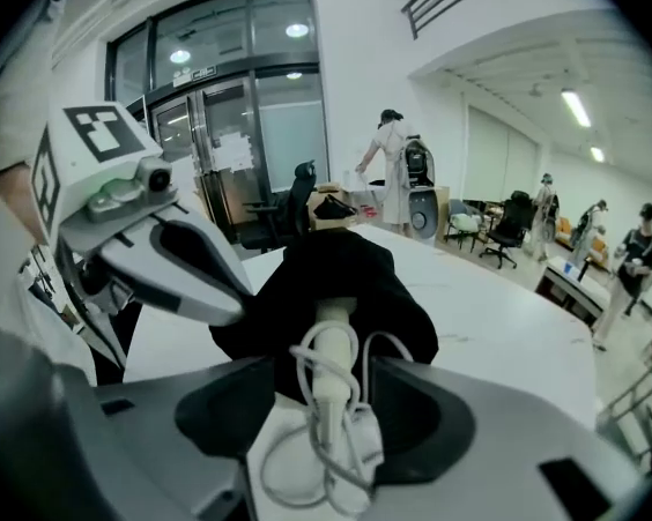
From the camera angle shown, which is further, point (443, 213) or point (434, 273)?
point (443, 213)

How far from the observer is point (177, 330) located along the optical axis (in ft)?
0.762

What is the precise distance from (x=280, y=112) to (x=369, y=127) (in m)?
1.223

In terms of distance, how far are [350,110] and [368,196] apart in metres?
1.183

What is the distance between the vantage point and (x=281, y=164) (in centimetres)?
231.1

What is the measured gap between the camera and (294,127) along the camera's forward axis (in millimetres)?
2102

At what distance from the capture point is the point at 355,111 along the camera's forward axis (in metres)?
1.857

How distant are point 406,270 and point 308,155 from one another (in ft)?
8.309

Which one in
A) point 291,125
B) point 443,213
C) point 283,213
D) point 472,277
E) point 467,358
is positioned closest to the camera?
point 467,358

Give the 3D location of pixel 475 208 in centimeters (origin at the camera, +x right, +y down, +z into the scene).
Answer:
(304.5, -109.2, 287.8)

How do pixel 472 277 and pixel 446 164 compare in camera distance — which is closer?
pixel 472 277

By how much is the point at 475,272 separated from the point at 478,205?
13.505ft

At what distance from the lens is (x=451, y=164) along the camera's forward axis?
7.573ft

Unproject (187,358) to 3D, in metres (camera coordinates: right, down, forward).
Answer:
(-0.200, 0.141, 0.189)

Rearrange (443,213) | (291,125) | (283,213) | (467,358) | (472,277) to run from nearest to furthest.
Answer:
(467,358)
(472,277)
(283,213)
(291,125)
(443,213)

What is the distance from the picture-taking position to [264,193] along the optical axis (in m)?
2.398

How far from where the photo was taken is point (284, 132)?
6.920 ft

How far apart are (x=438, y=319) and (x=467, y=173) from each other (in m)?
3.751

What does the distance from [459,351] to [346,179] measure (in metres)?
2.183

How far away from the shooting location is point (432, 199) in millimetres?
1360

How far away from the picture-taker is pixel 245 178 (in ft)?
7.448

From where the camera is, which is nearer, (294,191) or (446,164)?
(294,191)

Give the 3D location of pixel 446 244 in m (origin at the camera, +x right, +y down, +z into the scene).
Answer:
(2.046, -0.292, 2.631)
